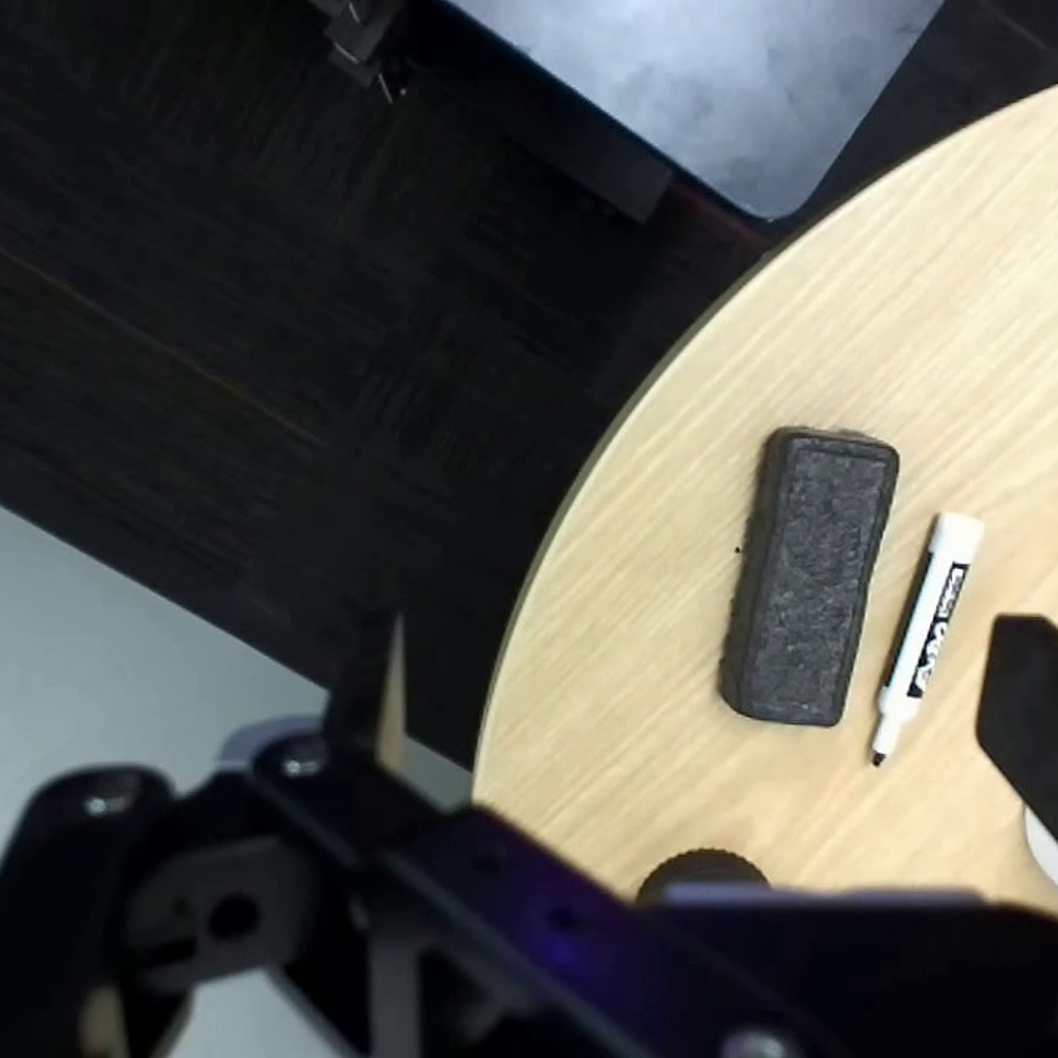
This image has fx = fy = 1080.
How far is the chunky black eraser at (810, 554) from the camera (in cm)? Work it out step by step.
Actual size ≈ 12.5 cm
Edge pixels: (775, 720), (837, 433)
Size in the image = √((837 − 775)² + (720 − 433)²) = 294 px
Distance from the camera = focal length × actual size ÷ size in the image = 1080 × 12.5 ÷ 294 = 45.9 cm
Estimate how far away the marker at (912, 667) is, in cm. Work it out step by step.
Actual size ≈ 11.8 cm
Edge pixels: (880, 764), (963, 515)
Size in the image = √((963 − 880)² + (764 − 515)²) = 262 px
Distance from the camera = focal length × actual size ÷ size in the image = 1080 × 11.8 ÷ 262 = 48.6 cm
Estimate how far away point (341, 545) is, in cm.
122.0
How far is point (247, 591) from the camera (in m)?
1.230
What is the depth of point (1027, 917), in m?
0.095
